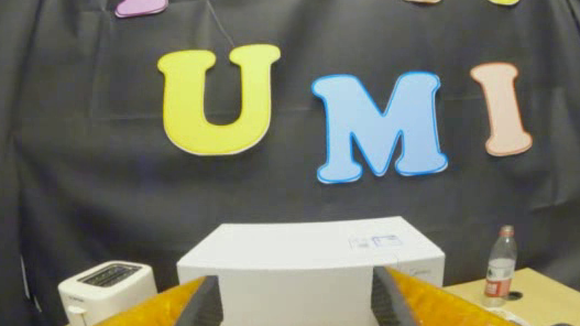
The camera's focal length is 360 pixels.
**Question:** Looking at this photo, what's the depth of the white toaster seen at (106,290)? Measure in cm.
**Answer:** ~59.1 centimetres

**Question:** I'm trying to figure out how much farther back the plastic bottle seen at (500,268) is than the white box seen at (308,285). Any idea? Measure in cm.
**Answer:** ~14.3 centimetres

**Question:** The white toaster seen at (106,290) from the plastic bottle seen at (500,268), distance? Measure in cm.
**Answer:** ~83.6 centimetres

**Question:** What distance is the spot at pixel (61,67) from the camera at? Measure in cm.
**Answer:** ~92.2 centimetres

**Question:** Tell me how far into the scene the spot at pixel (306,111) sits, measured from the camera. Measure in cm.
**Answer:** ~94.6 centimetres

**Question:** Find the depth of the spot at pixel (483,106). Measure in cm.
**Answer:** ~94.3 centimetres

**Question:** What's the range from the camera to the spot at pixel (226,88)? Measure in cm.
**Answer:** ~94.4 centimetres

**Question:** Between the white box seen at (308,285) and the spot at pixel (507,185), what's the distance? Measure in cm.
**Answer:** ~74.2 centimetres

